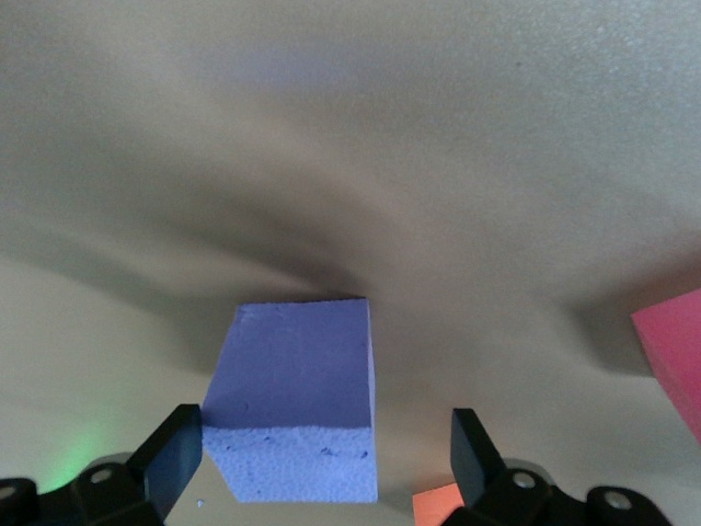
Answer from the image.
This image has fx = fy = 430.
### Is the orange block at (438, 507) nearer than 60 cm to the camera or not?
yes

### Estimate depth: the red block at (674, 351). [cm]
The distance from the camera to the red block at (674, 351) is 17.2 cm.

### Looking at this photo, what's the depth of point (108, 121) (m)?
From where the picture was taken, point (108, 121) is about 0.137 m away.

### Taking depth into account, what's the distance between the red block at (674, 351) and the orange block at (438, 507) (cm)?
From the red block at (674, 351) to the orange block at (438, 507) it is 20.0 cm.

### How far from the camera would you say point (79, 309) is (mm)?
The estimated depth of point (79, 309) from the camera is 194 mm.

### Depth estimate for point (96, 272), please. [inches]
Point (96, 272) appears at a camera distance of 7.1 in.

